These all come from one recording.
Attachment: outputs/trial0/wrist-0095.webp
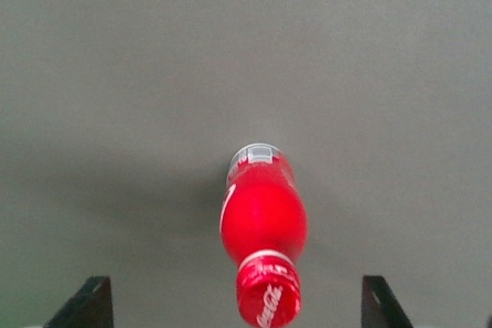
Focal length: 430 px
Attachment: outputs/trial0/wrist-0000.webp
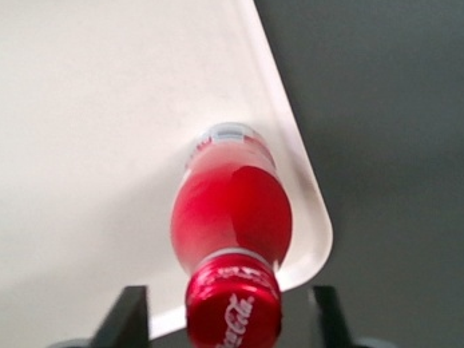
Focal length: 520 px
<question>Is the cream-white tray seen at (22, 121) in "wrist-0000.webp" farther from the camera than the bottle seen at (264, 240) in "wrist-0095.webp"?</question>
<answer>yes</answer>
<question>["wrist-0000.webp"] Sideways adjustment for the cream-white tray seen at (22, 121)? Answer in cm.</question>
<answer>13.1 to the left</answer>
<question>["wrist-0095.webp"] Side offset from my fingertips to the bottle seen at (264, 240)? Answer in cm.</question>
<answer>1.2 to the right</answer>
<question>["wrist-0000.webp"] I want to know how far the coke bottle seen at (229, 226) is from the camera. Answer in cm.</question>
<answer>18.1</answer>
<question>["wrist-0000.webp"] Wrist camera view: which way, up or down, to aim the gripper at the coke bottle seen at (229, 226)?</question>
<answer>up</answer>
